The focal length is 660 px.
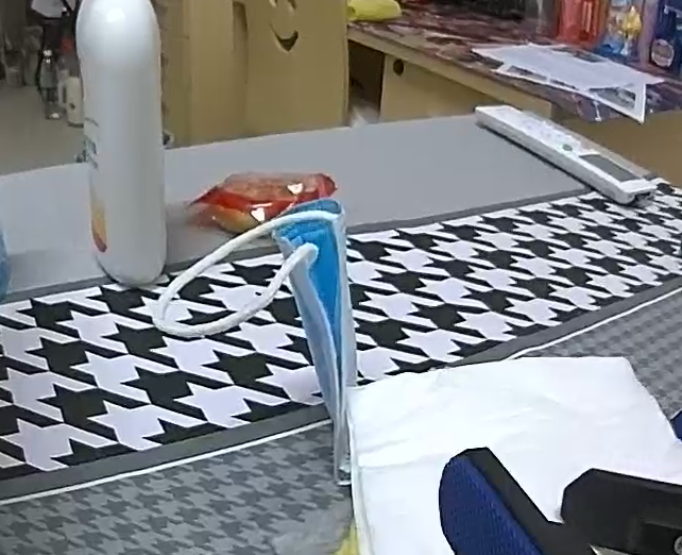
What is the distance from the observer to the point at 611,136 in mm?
787

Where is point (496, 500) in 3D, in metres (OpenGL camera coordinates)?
(0.026, -0.034, -0.097)

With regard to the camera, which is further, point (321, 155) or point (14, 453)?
point (321, 155)

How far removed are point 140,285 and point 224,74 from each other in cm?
149.4

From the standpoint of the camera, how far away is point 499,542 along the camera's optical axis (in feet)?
0.304

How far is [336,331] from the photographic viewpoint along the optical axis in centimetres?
22.0

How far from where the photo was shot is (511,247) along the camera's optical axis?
38.8 cm

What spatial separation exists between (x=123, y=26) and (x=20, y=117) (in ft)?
8.604

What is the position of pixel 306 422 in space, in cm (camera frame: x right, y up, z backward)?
(-1.2, -5.5, -24.7)

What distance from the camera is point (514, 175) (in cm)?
48.9

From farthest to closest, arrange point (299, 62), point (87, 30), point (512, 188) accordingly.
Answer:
point (299, 62)
point (512, 188)
point (87, 30)

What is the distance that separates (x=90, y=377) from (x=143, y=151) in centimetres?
11.0

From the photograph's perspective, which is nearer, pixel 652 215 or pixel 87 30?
pixel 87 30

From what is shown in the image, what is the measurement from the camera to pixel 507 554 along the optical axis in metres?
0.090

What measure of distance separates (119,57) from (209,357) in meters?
0.140

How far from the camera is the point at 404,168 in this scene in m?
0.475

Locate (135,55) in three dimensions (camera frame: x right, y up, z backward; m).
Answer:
(-0.089, 0.100, -0.272)

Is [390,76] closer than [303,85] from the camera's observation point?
Yes

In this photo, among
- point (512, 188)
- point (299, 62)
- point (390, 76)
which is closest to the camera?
point (512, 188)

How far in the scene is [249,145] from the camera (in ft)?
1.575

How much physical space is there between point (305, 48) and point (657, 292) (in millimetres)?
888

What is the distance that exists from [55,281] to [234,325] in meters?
0.098

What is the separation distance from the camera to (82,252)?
329 mm
